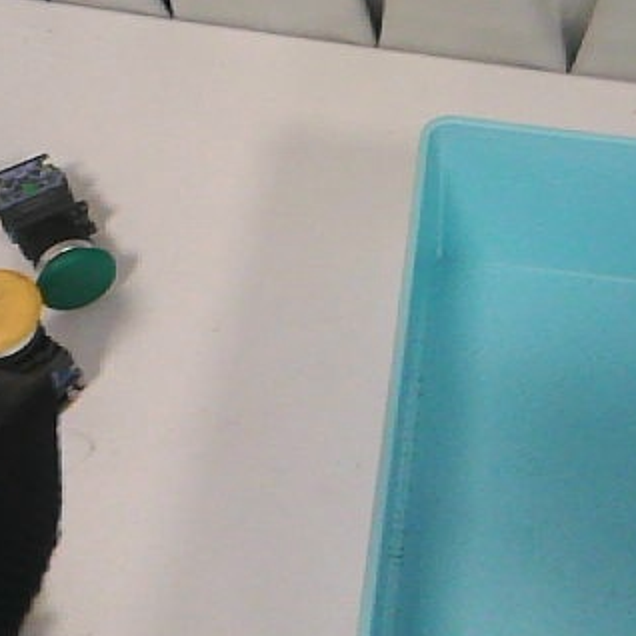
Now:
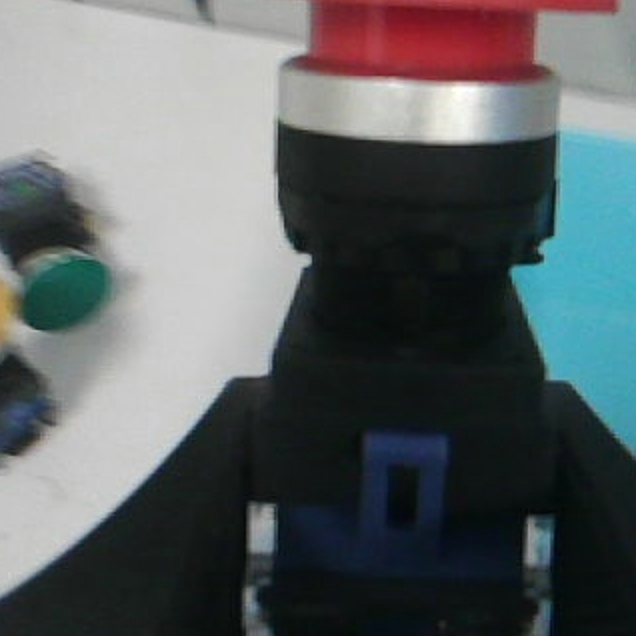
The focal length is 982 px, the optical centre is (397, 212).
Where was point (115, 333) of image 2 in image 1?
[125, 309]
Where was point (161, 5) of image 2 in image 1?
[126, 4]
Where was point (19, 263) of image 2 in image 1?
[34, 254]
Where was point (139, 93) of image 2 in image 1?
[119, 89]
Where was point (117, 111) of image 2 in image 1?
[101, 107]
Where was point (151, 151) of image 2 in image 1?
[136, 143]
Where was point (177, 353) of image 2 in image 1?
[177, 323]
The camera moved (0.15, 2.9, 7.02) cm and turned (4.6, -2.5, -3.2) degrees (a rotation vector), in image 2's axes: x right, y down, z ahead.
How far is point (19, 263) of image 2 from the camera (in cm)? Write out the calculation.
Match in image 1: (34, 254)
Lens distortion: small
Without the rotation = (34, 254) rotated by (-4.6, 2.5, 3.2) degrees = (76, 313)
Parallax in x = 76 - 19 = 57 px
Pixels from centre = 76 - 397 = -321 px
Depth = (focal length × move right - pixels from centre × move ahead) / parallax = (982 × 0.15 - (-321) × 7.02) / 57 = (147.3 - (-2253.42)) / 57 = 2400.72 / 57 = 42.1 cm
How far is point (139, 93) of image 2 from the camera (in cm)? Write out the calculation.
Match in image 1: (119, 89)
Lens distortion: small
Without the rotation = (119, 89) rotated by (-4.6, 2.5, 3.2) degrees = (172, 156)
Parallax in y = 156 - 93 = 63 px
Pixels from centre = 156 - 212 = -56 px
Depth = (focal length × move down - pixels from centre × move ahead) / parallax = (982 × 2.9 - (-56) × 7.02) / 63 = (2847.8 - (-393.12)) / 63 = 3240.92 / 63 = 51.4 cm
